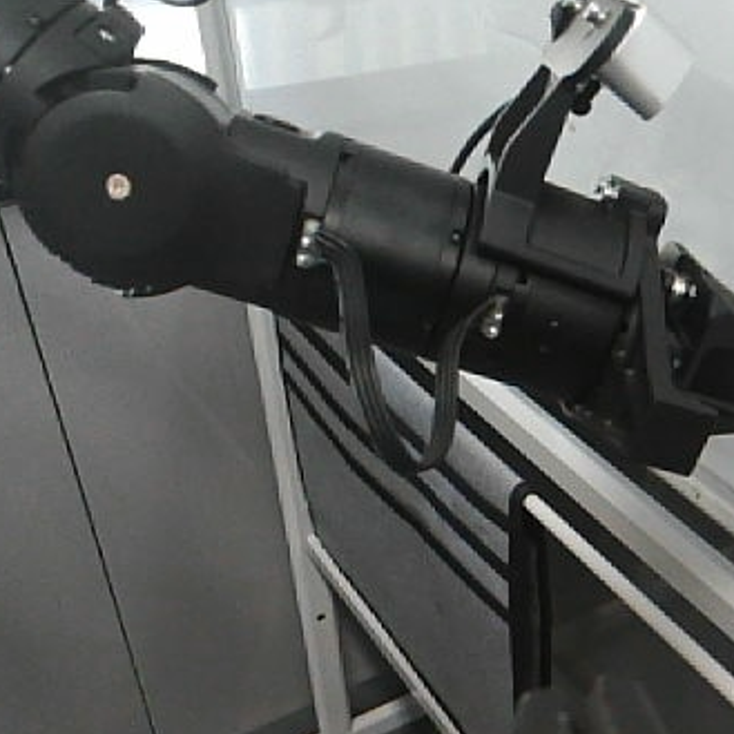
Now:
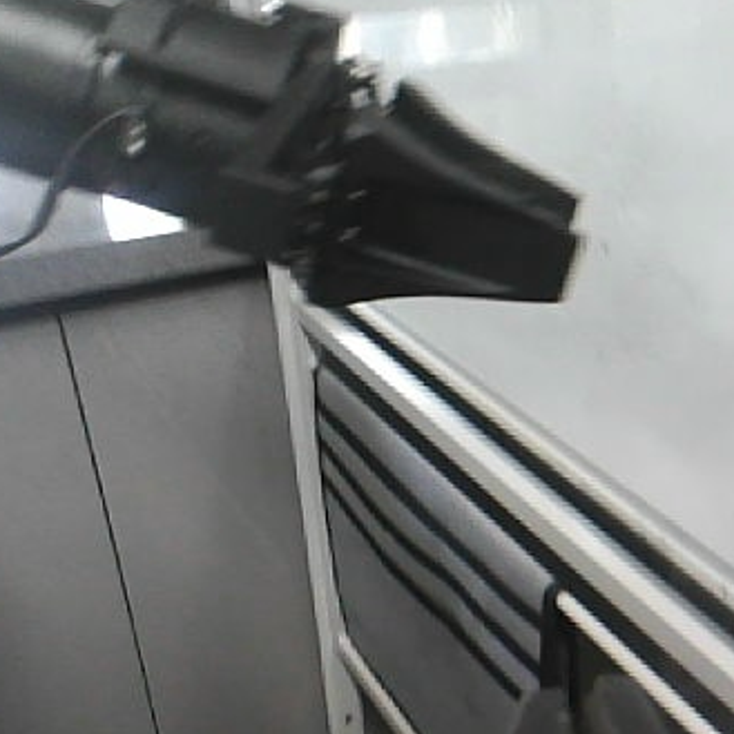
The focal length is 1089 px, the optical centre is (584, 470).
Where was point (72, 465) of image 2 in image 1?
[19, 360]
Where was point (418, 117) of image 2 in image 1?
moved
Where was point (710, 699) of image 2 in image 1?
[682, 602]
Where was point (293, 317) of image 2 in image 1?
hidden
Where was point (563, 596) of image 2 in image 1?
[530, 498]
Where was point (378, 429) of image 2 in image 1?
hidden
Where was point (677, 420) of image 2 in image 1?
hidden
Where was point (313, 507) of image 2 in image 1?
[275, 404]
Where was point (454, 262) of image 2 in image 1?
moved
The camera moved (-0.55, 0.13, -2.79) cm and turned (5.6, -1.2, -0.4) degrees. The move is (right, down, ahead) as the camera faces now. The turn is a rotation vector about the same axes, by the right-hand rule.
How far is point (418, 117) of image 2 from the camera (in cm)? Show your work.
Match in image 1: it moved, so can't triangulate
Depth ≈ 32.6 cm
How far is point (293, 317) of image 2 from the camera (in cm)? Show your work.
Match in image 1: hidden, so can't triangulate
Depth ≈ 97.9 cm
